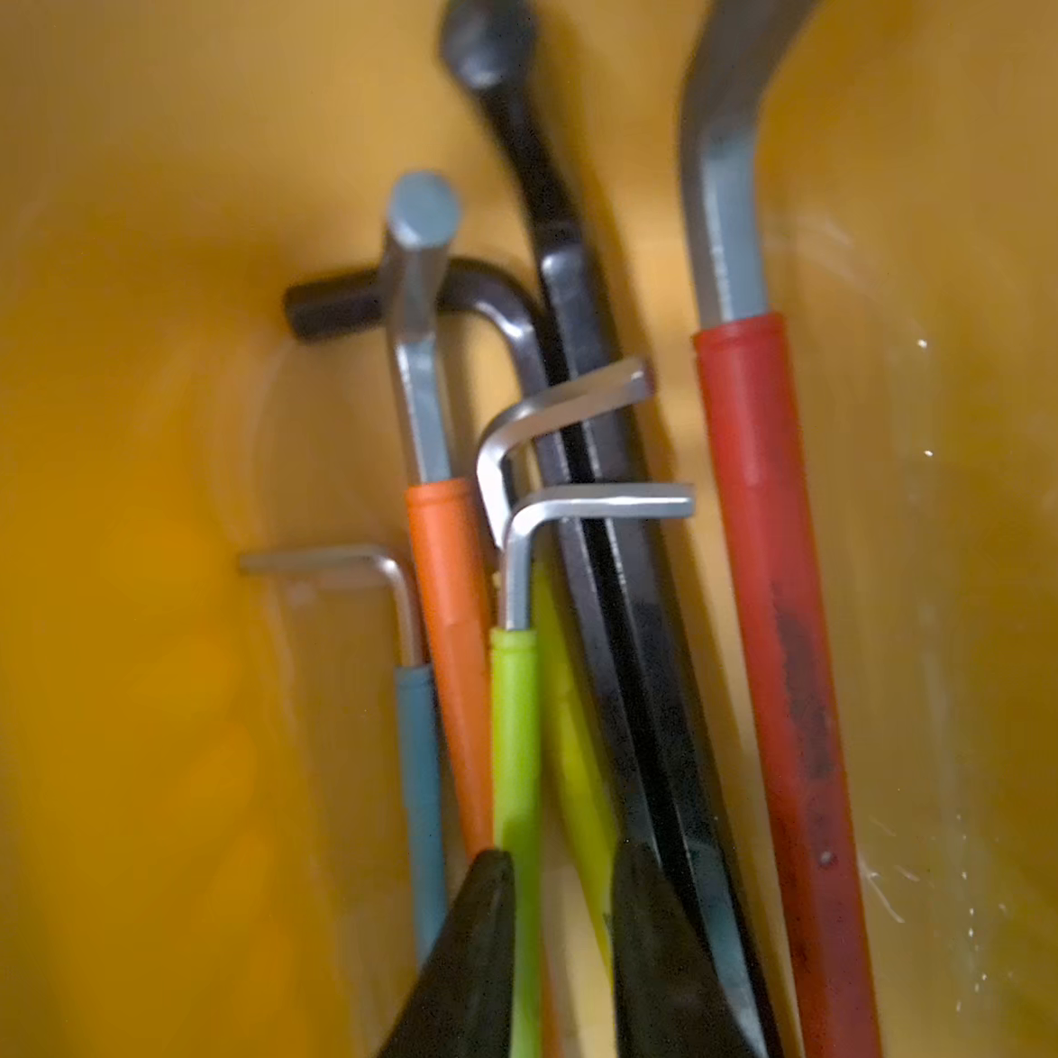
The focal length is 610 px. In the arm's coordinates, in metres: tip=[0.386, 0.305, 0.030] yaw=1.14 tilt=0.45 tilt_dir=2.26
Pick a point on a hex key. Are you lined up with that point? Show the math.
Hex key: pixel (660, 741)
Spot straight below the gripper: (550, 880)
Gap right in the picture ≈ 0.019 m
Gap up in the picture ≈ 0.020 m
Picture right, in the arm's axes = (cos(yaw), sin(yaw)) = (cos(1.14), sin(1.14)) = (0.418, 0.909)
Picture up, in the arm's axes = (-sin(yaw), cos(yaw)) = (-0.909, 0.418)
Move = gap right × picture right + gap up × picture up = 0.019 × (0.418, 0.909) + 0.020 × (-0.909, 0.418) = (-0.010, 0.026) m
Target = tip + move = (0.386, 0.305) + (-0.010, 0.026) = (0.376, 0.331) m
Length of the move = √((-0.010)² + 0.026²) = 0.028 m
Lined up (within 0.02 m)? 0.028 ≥ 0.02, so no
